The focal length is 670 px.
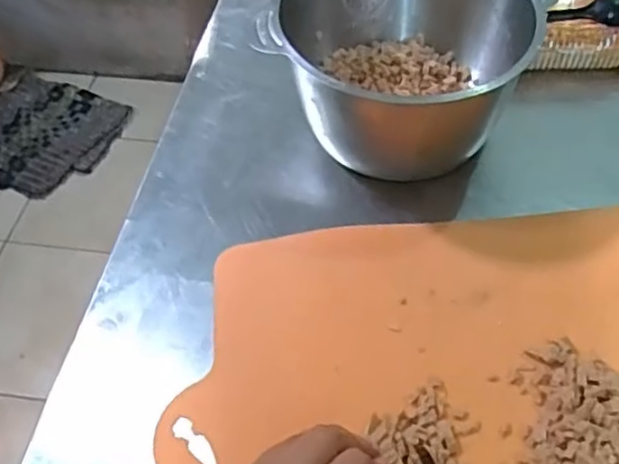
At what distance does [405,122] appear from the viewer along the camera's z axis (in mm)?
413

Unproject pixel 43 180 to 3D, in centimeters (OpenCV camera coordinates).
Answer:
(-56.6, -11.1, 147.9)

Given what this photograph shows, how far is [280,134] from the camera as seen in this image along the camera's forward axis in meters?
0.51

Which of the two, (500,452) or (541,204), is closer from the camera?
(500,452)

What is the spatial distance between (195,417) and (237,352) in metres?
0.04

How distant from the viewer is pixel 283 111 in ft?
1.71

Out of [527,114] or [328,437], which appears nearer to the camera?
[328,437]

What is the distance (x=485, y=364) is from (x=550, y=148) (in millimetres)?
192

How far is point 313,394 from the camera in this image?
0.38 m

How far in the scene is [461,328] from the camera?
397mm

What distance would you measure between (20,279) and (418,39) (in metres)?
1.07

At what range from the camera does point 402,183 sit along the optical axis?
1.540 feet

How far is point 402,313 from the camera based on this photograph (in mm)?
402

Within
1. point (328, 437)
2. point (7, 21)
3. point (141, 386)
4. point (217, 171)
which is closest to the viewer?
point (328, 437)

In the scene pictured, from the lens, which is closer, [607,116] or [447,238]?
[447,238]

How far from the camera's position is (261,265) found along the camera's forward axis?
1.375 feet

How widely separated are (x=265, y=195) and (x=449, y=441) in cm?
20.6

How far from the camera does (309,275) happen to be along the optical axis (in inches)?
16.36

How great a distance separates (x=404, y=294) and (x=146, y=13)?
125.3 centimetres

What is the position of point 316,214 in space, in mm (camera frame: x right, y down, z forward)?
(5, -12, 459)

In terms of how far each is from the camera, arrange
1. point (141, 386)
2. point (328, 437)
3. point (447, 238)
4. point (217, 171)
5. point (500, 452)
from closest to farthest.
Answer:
point (328, 437) → point (500, 452) → point (141, 386) → point (447, 238) → point (217, 171)

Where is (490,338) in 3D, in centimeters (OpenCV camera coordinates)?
(10.7, 6.3, 39.4)

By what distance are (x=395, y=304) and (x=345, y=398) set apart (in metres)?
0.06
